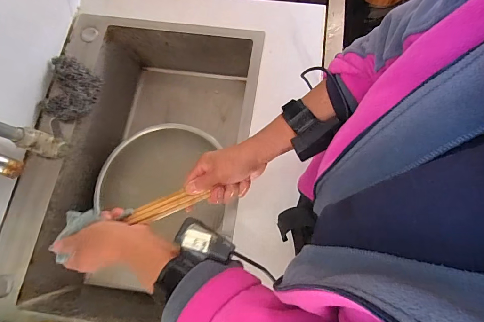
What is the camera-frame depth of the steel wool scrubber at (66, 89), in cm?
66.7
